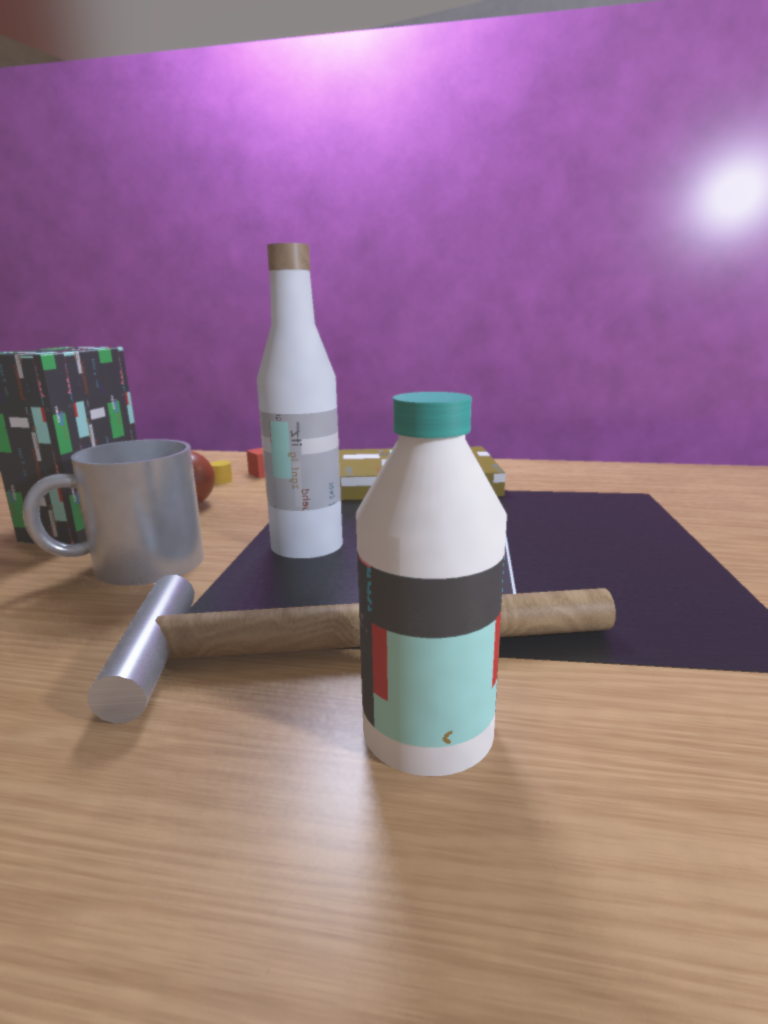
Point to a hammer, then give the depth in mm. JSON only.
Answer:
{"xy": [286, 634], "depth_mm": 319}

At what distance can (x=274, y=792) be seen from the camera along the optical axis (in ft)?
0.774

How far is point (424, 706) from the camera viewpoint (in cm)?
23.1

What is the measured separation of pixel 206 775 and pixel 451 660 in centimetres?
11.7

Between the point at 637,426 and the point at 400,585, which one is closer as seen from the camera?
the point at 400,585

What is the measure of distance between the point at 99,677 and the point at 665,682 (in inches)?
11.13

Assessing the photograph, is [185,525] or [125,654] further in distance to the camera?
[185,525]

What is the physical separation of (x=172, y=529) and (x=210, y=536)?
3.54 inches

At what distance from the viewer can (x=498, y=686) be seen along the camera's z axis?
0.985ft

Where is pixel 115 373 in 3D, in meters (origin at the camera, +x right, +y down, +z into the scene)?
(-0.242, -0.125, 0.519)

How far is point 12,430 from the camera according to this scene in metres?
0.466

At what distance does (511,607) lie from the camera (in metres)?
0.332

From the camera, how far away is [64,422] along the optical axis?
18.29 inches

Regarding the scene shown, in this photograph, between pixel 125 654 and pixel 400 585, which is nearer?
pixel 400 585

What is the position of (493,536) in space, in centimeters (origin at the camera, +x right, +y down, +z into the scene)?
(4.1, 0.9, 21.8)

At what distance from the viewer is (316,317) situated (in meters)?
0.923

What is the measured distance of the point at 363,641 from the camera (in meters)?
0.244

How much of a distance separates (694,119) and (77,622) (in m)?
0.925
